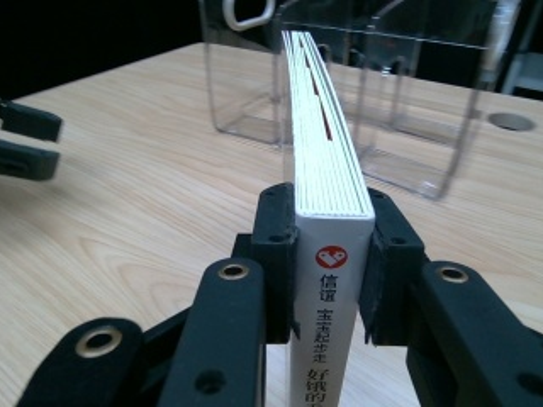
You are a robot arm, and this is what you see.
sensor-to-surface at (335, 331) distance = 9.4 centimeters
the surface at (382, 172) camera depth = 32.0 centimeters
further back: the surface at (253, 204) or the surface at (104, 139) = the surface at (104, 139)
